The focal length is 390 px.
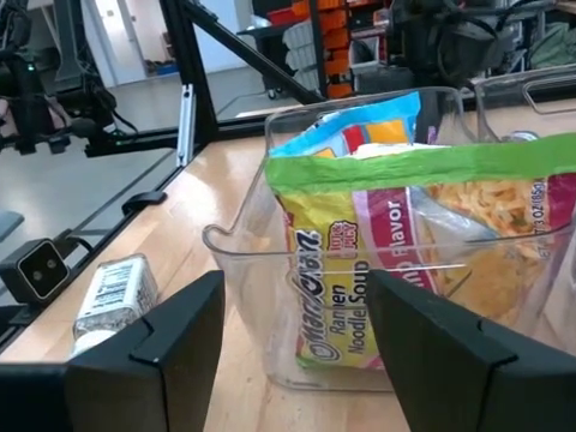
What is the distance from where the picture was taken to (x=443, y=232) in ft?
0.501

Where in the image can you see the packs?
(399,228)

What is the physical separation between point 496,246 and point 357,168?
0.060 metres

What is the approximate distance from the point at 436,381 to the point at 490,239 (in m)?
0.095

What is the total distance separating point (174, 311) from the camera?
0.075m

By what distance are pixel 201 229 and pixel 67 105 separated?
48.1 centimetres

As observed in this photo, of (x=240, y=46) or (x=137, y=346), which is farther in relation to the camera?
(x=240, y=46)

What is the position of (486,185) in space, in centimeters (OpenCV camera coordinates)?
(7.7, -1.2, 15.8)

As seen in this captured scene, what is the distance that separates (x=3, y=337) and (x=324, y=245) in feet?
1.037

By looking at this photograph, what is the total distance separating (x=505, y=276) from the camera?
16.1 cm

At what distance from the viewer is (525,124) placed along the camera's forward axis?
0.527m

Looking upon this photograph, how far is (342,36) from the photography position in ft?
7.914

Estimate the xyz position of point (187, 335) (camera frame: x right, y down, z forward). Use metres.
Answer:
(-0.018, 0.021, 0.068)

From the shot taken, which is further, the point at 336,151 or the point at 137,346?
the point at 336,151

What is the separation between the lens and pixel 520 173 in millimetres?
154

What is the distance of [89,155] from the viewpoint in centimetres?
77.1

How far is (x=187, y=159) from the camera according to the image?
63.3 centimetres

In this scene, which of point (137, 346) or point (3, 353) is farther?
point (3, 353)
